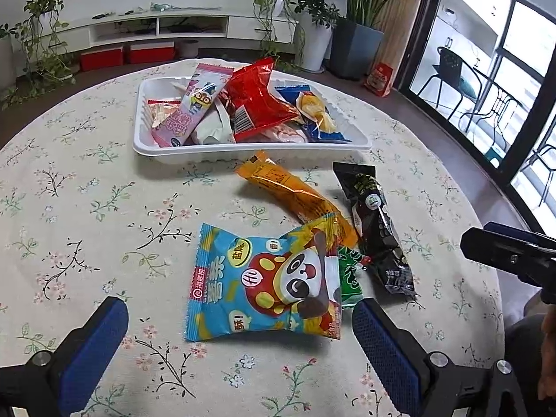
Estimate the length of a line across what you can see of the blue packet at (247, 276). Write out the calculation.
Real size: about 10.4 cm
Edges: (192, 278), (339, 275)
Size in pixels = sqrt((339 - 192)^2 + (278 - 275)^2) = 147 px
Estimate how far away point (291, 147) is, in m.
0.291
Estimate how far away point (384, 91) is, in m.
2.082
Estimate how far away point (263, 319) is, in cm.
16.3
